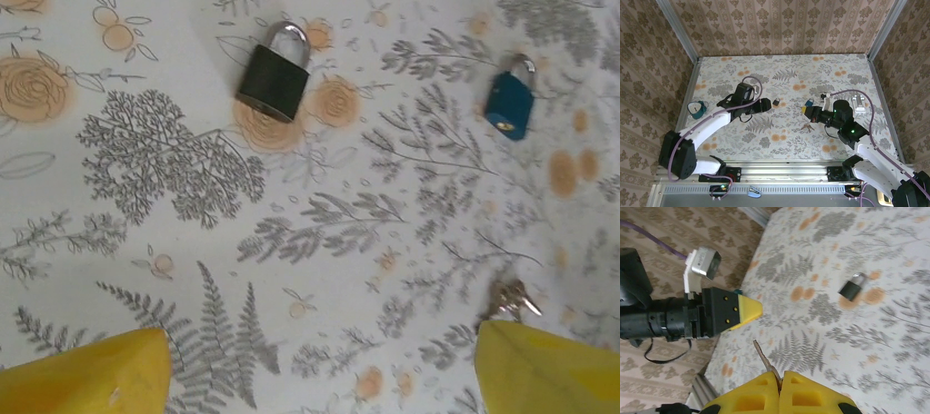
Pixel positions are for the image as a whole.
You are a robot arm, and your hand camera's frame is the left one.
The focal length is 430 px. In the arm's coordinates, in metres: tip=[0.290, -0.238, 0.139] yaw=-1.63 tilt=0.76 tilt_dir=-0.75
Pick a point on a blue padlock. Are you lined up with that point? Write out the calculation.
Blue padlock: at (509, 104)
Spot straight below the gripper: (183, 288)
Error right in the image ≈ 0.218 m
Error up in the image ≈ 0.113 m
Image right, in the arm's axes = (cos(yaw), sin(yaw)) = (cos(-1.63), sin(-1.63)) = (-0.059, -0.998)
Image up, in the arm's axes = (-sin(yaw), cos(yaw)) = (0.998, -0.059)
Move = error right · image right + error up · image up = 0.218 · (-0.059, -0.998) + 0.113 · (0.998, -0.059) = (0.100, -0.224) m
Target = tip + move = (0.290, -0.238) + (0.100, -0.224) = (0.390, -0.462) m
Length of the move = √(0.100² + (-0.224)²) = 0.245 m
Lined up (within 0.02 m)? 0.245 ≥ 0.02, so no
